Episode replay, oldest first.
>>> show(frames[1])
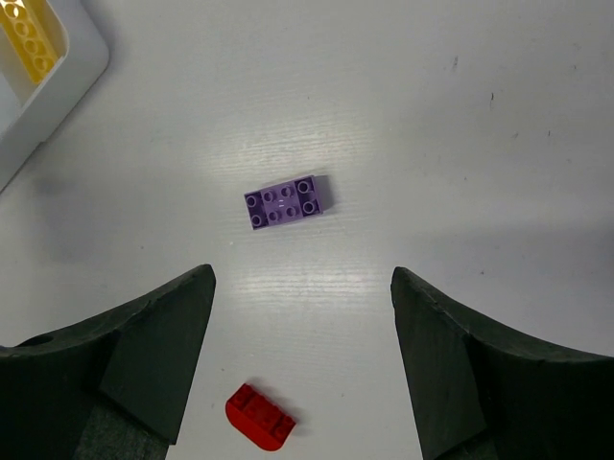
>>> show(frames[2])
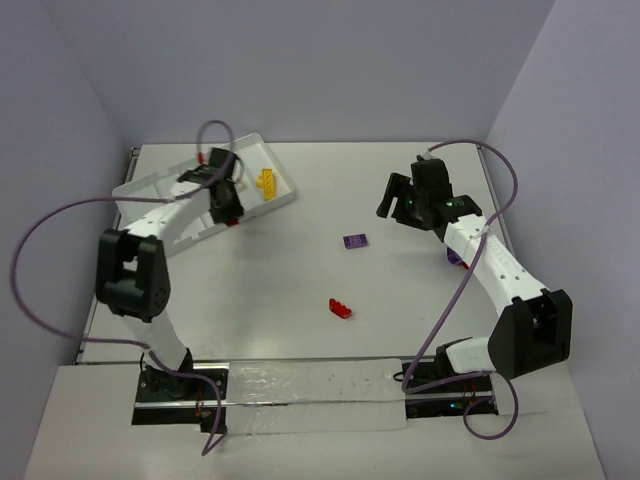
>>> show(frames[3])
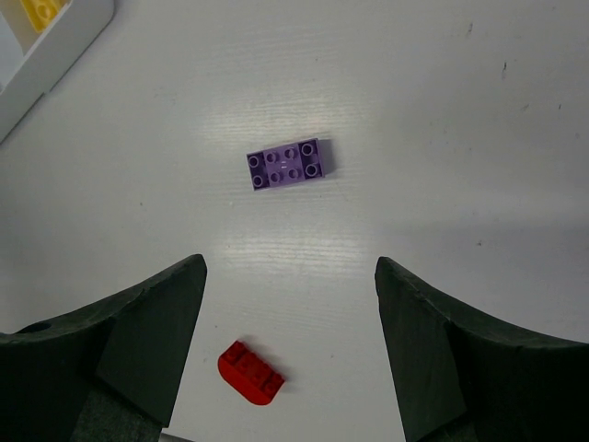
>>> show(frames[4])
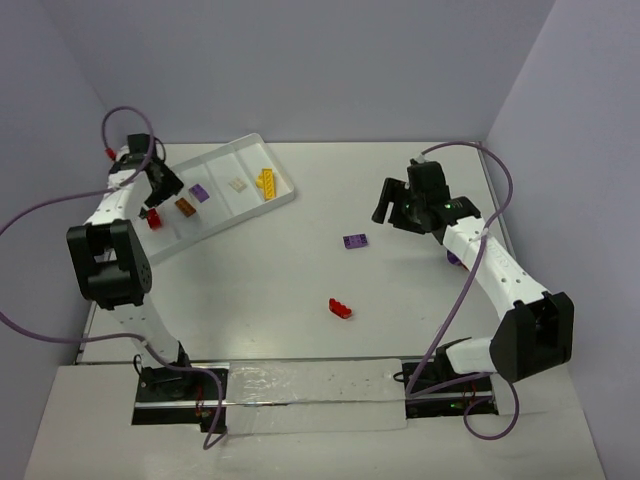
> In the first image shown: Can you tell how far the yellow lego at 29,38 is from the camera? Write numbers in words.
Thirty-six centimetres
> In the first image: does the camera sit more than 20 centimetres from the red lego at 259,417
Yes
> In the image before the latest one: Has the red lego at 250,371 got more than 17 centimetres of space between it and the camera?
Yes
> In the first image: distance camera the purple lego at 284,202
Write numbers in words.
Thirty centimetres
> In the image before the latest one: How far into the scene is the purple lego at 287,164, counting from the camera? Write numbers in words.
Twenty-nine centimetres
